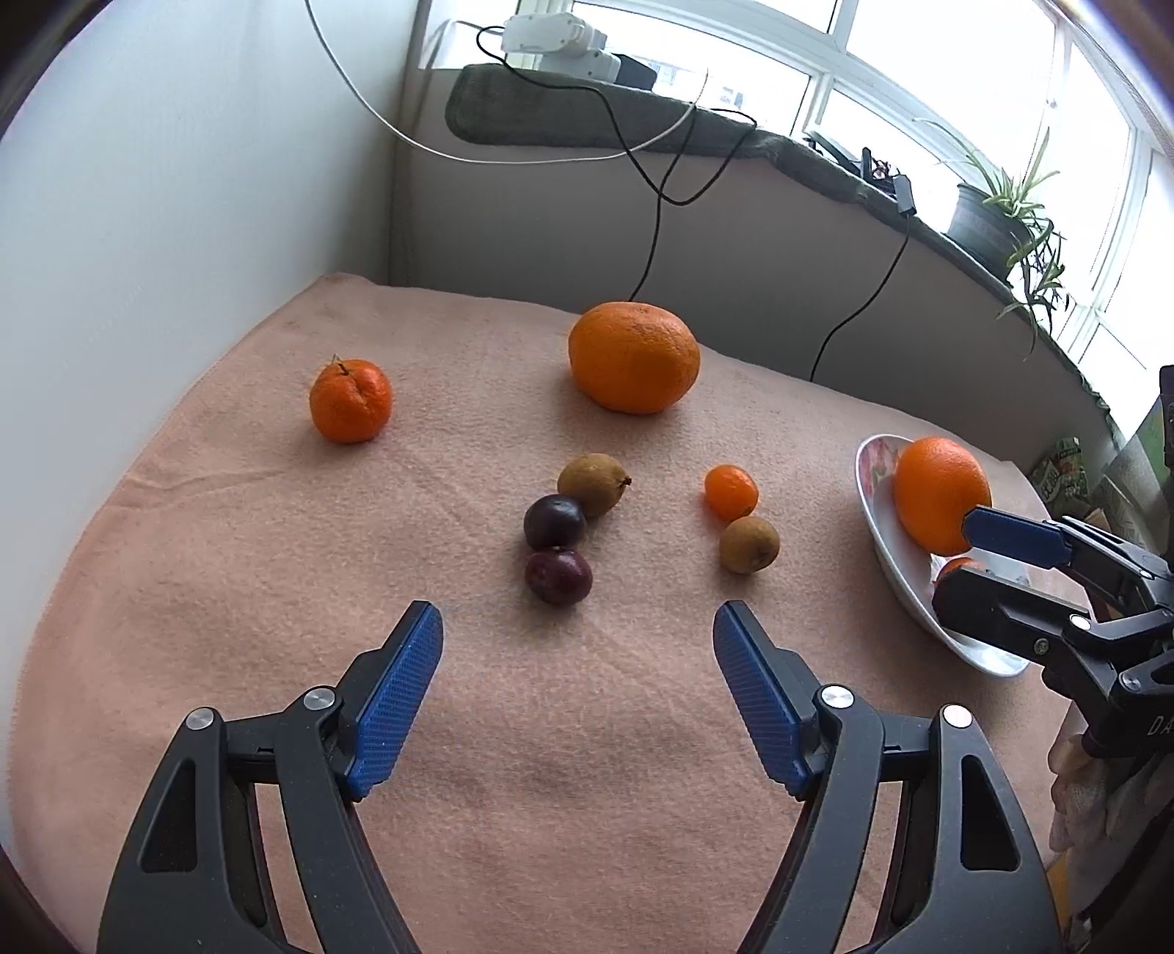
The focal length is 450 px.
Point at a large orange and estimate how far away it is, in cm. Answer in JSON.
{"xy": [633, 356], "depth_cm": 21.8}
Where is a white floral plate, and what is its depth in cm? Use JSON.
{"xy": [915, 568], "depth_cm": 20.9}
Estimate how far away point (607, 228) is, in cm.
38.4
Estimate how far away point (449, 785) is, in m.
0.109
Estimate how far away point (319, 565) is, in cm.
14.7
